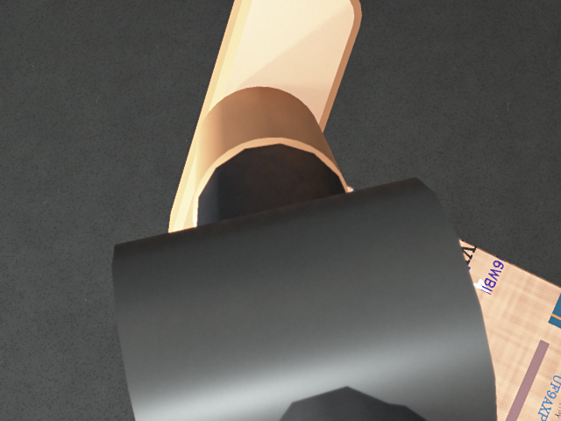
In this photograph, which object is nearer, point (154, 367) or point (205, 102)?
point (154, 367)

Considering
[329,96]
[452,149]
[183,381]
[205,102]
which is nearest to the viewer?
[183,381]

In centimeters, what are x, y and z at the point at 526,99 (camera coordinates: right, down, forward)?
(40.8, -18.4, 146.7)

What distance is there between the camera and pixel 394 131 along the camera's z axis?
144.9 cm

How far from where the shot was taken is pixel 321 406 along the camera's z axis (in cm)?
13.8

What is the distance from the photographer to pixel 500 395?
0.62 metres

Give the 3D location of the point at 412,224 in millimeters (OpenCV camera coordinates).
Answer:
(22, 2, 148)

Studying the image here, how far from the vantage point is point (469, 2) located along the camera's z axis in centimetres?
154.2

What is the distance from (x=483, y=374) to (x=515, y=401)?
1.648 ft

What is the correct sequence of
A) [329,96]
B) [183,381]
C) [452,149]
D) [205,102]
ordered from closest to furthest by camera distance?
[183,381], [329,96], [205,102], [452,149]

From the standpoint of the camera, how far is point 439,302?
0.461 ft

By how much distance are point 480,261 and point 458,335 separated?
52.7 centimetres

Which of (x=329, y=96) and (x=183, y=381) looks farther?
(x=329, y=96)

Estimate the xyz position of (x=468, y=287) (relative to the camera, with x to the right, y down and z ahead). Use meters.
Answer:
(0.030, 0.012, 0.141)

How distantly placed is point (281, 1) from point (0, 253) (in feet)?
3.91

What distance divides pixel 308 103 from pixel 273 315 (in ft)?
0.53

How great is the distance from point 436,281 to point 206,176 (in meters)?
0.10

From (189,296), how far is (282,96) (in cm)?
14.4

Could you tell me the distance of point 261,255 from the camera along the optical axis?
147 mm

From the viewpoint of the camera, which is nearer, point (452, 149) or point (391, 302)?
point (391, 302)

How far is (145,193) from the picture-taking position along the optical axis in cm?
141.4

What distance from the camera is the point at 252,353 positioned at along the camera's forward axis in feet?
0.45

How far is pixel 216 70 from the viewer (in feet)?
1.02
